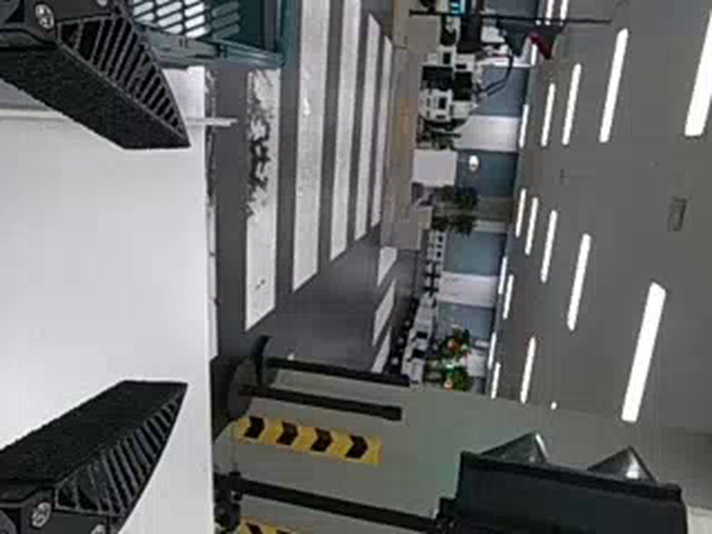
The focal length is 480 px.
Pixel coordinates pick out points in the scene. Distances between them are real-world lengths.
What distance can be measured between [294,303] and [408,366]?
6705 mm

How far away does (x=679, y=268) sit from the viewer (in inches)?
138.33

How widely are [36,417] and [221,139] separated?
1.90 meters

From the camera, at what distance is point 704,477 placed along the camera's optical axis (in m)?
2.39

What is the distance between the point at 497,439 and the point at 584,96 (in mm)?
6226

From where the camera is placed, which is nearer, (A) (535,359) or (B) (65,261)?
(B) (65,261)

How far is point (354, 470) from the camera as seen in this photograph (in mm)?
2512

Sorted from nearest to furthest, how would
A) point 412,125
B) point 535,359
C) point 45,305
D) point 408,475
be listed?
1. point 45,305
2. point 408,475
3. point 412,125
4. point 535,359

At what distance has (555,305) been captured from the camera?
24.245 ft

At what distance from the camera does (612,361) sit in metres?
4.63

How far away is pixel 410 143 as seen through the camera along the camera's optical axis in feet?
24.22

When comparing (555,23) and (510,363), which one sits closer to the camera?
(555,23)

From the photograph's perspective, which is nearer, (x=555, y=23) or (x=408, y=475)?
(x=408, y=475)

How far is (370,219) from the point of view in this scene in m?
5.83

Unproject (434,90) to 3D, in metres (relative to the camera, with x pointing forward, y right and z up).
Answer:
(8.515, 1.399, 3.139)

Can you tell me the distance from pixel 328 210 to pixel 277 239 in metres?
1.09

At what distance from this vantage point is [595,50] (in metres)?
6.71

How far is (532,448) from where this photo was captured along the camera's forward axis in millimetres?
1814

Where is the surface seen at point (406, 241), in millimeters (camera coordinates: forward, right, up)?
(6767, 700, 359)

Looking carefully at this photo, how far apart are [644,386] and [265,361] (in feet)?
9.94

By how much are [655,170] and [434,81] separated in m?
5.24

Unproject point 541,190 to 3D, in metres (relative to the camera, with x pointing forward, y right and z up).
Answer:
(9.613, 3.713, 1.537)

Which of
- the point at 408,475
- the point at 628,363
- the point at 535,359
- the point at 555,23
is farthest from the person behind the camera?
the point at 535,359
